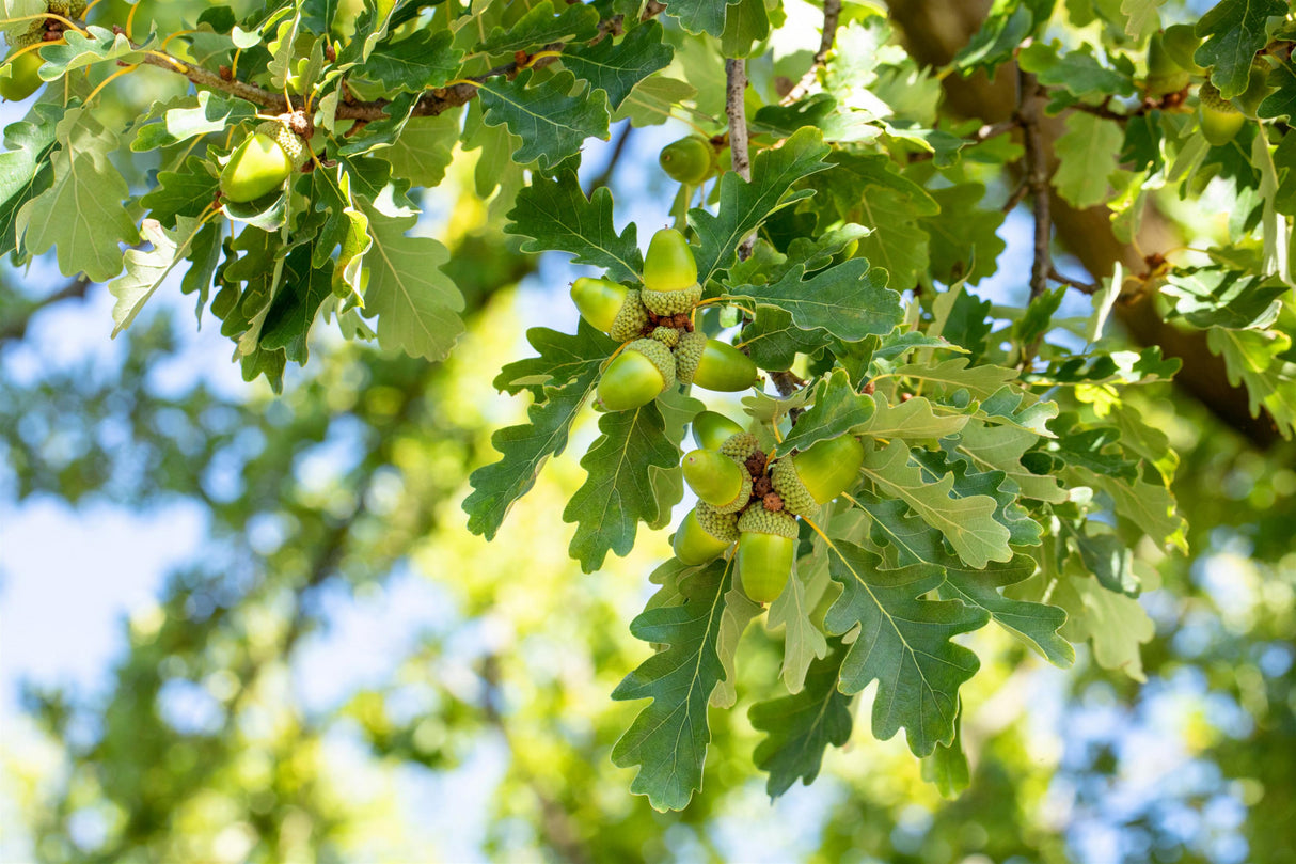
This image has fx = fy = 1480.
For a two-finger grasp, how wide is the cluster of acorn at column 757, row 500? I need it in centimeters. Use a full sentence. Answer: To grasp the cluster of acorn at column 757, row 500, the gripper must open about 5.4 centimeters.
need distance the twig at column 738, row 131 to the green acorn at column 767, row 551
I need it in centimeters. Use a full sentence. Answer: The distance from the twig at column 738, row 131 to the green acorn at column 767, row 551 is 13.7 centimeters.
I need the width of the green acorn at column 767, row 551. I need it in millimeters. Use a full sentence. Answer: A gripper closing on the green acorn at column 767, row 551 needs an opening of about 15 millimeters.
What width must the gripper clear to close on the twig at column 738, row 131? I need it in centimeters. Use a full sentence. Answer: The twig at column 738, row 131 has a width of 0.5 centimeters.
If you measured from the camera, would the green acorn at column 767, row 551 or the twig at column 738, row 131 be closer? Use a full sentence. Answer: Of the green acorn at column 767, row 551 and the twig at column 738, row 131, the camera is closer to the green acorn.
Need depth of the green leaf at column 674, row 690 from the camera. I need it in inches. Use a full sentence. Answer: The green leaf at column 674, row 690 has a depth from the camera of 15.1 inches.
